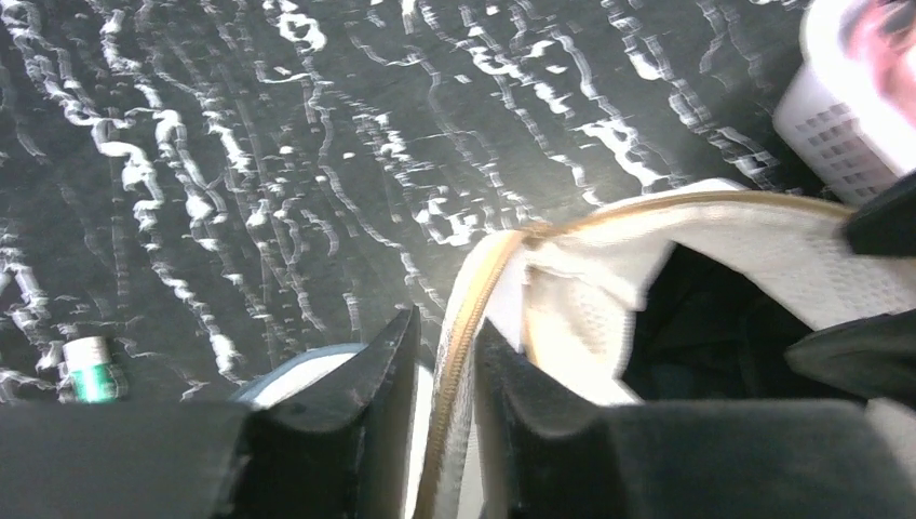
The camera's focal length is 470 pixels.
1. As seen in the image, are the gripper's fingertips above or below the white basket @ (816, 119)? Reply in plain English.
The gripper's fingertips appear below the white basket @ (816, 119) in the image.
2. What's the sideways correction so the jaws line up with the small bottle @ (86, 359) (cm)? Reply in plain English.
To line the gripper up with the small bottle @ (86, 359), it needs to move 25.6 cm left.
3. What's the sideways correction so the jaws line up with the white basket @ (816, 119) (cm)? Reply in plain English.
To line the gripper up with the white basket @ (816, 119), it needs to move 21.5 cm right.
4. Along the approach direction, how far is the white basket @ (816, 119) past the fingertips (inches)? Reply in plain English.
Measured along the approach axis, the fingertips are short of the white basket @ (816, 119) by 6.2 in.
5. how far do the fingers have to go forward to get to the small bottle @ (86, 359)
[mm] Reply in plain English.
The small bottle @ (86, 359) lies ahead of the gripper tips, along the gripper axis, by 75 mm.
